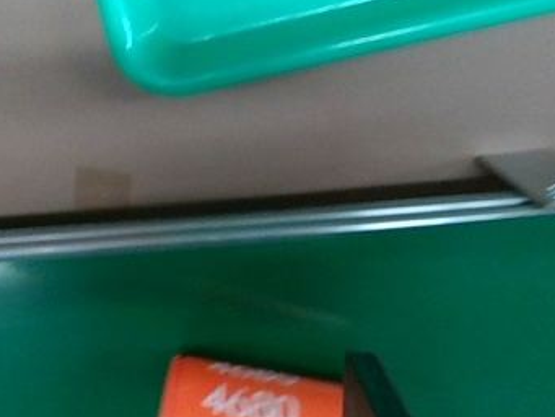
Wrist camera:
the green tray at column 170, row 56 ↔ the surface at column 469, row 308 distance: 16.8 cm
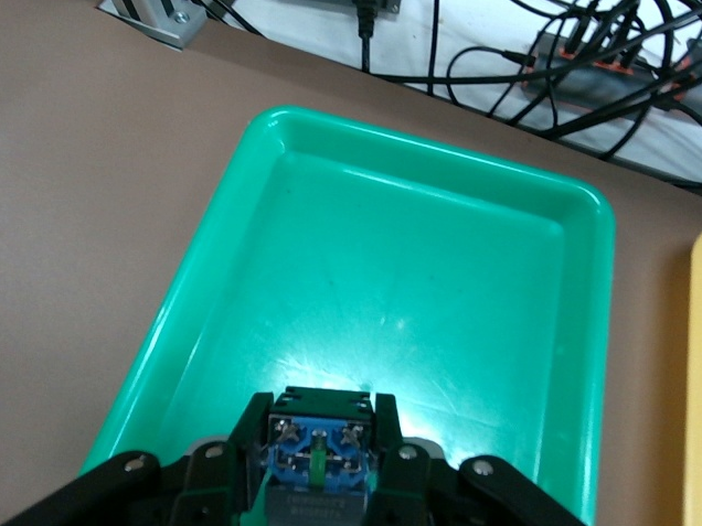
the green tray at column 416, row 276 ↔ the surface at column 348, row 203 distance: 7.1 cm
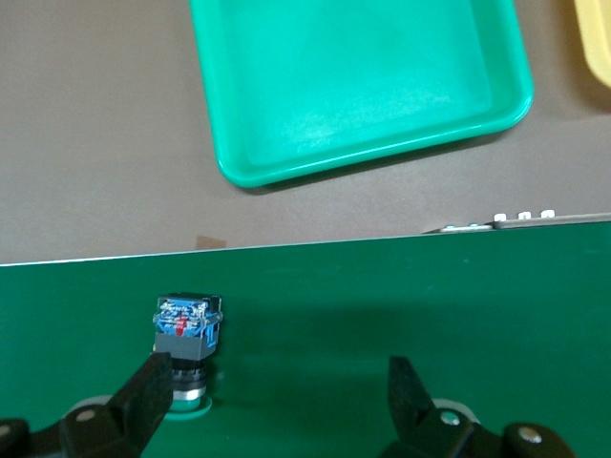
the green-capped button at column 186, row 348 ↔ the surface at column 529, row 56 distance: 33.9 cm
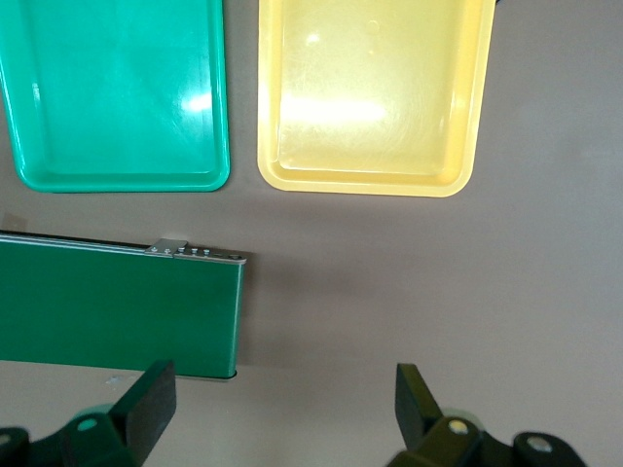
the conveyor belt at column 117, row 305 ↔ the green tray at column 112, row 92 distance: 25.6 cm
